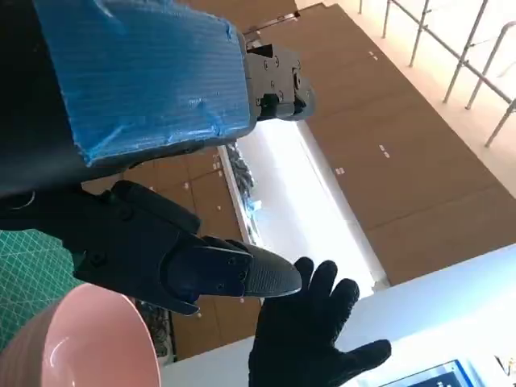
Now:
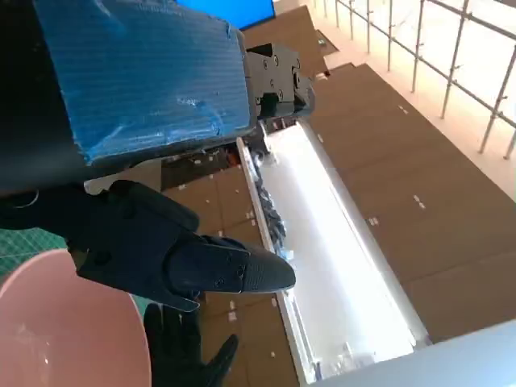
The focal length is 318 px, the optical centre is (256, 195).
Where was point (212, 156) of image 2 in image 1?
hidden
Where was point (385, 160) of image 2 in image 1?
[354, 108]
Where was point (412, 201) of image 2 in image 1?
[378, 152]
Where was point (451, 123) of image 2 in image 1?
[419, 72]
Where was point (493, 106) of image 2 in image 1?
[460, 54]
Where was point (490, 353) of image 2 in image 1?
[441, 291]
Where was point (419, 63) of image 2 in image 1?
[391, 5]
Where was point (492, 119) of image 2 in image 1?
[458, 68]
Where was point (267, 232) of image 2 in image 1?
[234, 183]
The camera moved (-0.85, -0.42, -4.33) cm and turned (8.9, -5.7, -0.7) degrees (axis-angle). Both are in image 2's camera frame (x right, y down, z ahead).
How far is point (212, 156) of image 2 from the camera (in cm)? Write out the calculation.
Same point in image 1: hidden, so can't triangulate
Depth ≈ 301.2 cm
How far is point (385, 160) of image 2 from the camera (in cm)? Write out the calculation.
Same point in image 1: (354, 108)
Lens distortion: small
With the camera's turn undone = (354, 108) rotated by (-8.9, 5.7, 0.7) degrees = (387, 159)
Shift in x = 387 - 385 = 2 px, too small to triangulate
Depth ≈ 248.8 cm
